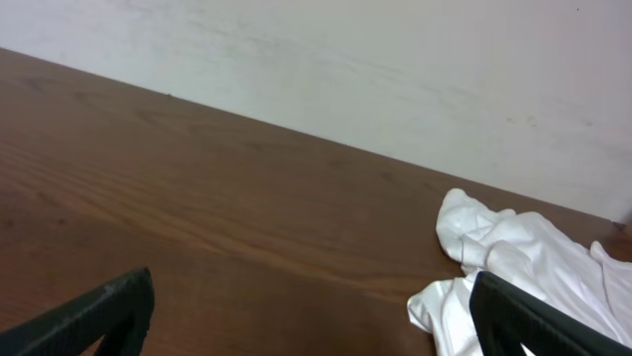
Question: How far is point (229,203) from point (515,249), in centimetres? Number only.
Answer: 34.6

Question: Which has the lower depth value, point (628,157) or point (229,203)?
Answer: point (229,203)

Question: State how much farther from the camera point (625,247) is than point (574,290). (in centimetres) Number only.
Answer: 18.1

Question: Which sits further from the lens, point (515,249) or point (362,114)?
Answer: point (362,114)

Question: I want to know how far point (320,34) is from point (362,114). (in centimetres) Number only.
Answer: 15.2

